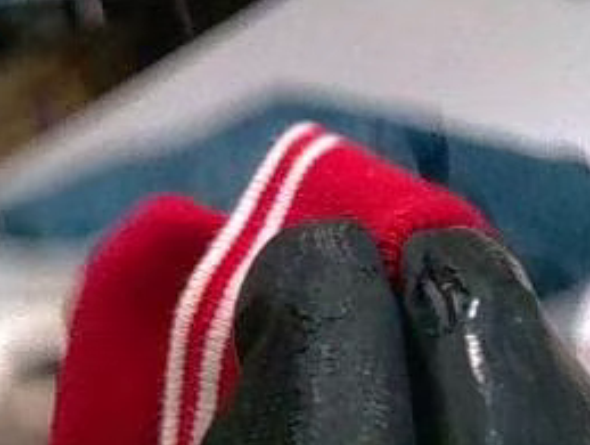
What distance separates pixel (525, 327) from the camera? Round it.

7 cm

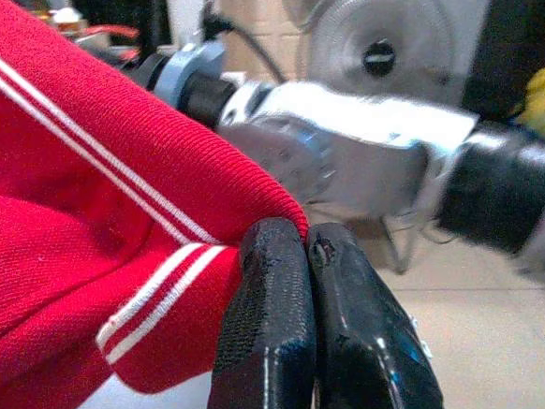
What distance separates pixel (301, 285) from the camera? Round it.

7 cm

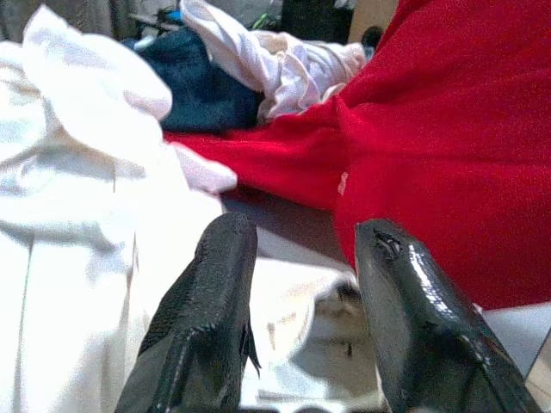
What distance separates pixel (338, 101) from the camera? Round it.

32 cm

